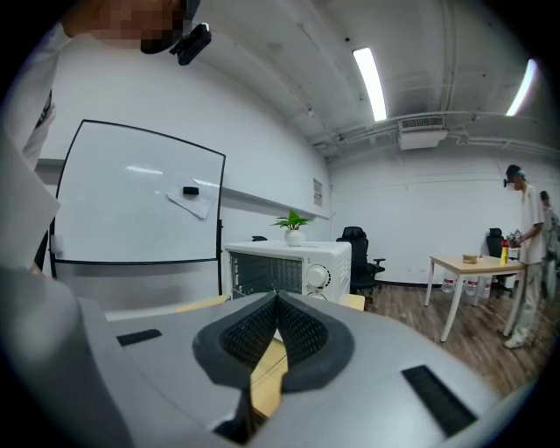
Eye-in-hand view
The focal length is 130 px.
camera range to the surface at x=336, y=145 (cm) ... 246.4
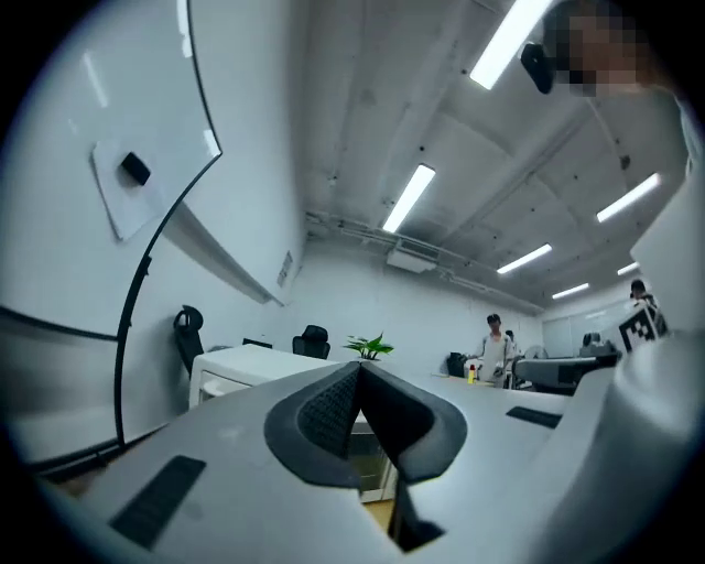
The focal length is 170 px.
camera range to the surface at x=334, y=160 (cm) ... 163.5
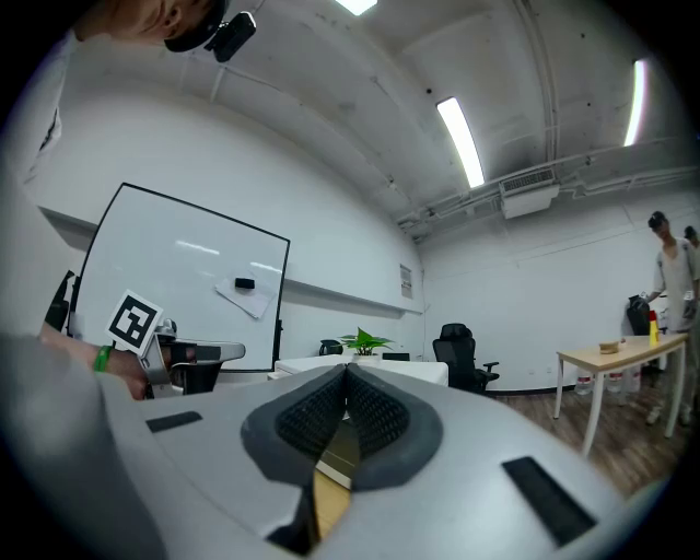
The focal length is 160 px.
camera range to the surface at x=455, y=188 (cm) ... 211.0
